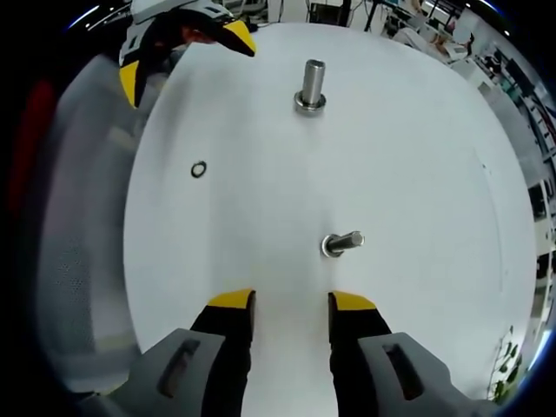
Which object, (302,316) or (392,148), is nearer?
(302,316)

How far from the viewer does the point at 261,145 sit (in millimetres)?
179

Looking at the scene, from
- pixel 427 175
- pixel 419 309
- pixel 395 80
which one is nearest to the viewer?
pixel 419 309

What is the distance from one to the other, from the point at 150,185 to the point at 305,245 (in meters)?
0.181

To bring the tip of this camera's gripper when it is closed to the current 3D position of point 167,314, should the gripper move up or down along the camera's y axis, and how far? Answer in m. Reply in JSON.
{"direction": "down", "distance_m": 0.040}

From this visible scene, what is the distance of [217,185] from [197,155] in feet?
0.153

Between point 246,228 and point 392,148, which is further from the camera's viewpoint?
point 392,148

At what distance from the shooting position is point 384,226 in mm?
158

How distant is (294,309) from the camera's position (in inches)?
5.50

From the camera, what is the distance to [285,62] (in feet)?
0.732

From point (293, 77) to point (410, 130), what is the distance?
0.591 ft

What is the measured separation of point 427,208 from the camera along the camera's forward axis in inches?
6.42

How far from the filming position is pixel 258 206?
0.532 ft

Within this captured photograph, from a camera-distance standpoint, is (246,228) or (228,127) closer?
(246,228)

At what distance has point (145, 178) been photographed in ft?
0.561

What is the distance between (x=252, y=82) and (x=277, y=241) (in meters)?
0.218

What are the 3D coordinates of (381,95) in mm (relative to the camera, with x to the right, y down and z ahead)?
(146, -175, 207)

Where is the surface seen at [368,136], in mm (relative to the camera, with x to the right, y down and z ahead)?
(97, -87, 184)

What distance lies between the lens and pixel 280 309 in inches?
5.50

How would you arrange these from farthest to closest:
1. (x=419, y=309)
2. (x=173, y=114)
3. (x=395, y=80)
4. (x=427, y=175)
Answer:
(x=395, y=80) > (x=173, y=114) > (x=427, y=175) > (x=419, y=309)

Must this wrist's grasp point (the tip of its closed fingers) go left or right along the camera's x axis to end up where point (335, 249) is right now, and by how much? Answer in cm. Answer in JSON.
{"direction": "right", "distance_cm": 3.5}

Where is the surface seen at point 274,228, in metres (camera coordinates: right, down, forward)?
(-0.008, 0.013, 0.157)

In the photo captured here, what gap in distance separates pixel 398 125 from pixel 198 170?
25.2 centimetres

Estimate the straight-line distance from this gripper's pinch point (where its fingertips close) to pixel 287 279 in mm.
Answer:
22

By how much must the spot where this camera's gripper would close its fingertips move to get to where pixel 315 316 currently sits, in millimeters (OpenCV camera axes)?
(23, 27, 12)

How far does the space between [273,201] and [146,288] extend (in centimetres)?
16.3

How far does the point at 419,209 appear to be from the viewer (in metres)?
0.162
